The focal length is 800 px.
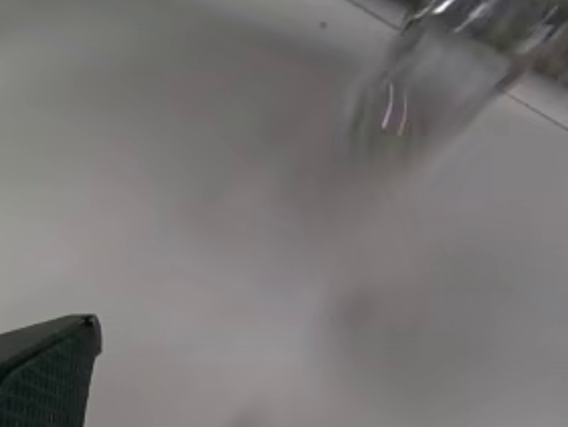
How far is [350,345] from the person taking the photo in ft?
0.487

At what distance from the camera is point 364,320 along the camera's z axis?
15.3 cm

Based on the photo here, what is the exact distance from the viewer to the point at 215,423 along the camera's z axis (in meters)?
0.130

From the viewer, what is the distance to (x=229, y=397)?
13.4cm
